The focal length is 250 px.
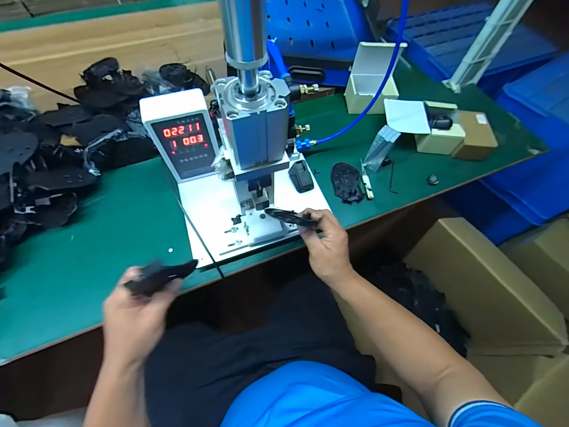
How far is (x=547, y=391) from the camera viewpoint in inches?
27.01

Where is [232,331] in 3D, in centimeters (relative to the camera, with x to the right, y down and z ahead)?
(-22.2, 50.2, 106.9)

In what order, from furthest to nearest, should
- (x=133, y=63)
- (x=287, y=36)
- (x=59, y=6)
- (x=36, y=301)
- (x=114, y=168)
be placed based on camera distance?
1. (x=59, y=6)
2. (x=287, y=36)
3. (x=133, y=63)
4. (x=114, y=168)
5. (x=36, y=301)

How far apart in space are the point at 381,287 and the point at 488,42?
0.808 metres

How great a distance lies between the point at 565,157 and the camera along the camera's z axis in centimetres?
85.8

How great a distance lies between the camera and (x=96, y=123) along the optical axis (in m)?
0.606

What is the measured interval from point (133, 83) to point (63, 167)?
1.025 ft

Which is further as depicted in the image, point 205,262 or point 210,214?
point 210,214

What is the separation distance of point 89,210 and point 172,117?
0.309 metres

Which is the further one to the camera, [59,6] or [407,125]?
[59,6]

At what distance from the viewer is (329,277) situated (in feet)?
1.389

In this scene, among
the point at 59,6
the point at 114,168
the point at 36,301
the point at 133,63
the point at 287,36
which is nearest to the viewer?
the point at 36,301

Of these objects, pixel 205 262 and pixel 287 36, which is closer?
pixel 205 262

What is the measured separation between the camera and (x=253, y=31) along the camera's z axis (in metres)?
0.196

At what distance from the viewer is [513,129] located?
0.711 metres

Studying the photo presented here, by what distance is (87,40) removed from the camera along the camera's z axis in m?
0.860

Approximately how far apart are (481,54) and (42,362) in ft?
5.973

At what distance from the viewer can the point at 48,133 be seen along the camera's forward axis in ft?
1.974

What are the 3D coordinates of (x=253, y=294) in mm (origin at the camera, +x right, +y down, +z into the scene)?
(-135, 353, 1098)

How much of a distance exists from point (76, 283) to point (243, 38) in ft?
1.813

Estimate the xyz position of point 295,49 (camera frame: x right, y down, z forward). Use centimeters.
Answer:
(3.6, -54.2, 83.0)

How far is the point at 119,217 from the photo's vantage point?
1.822ft

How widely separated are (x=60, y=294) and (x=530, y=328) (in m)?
1.134
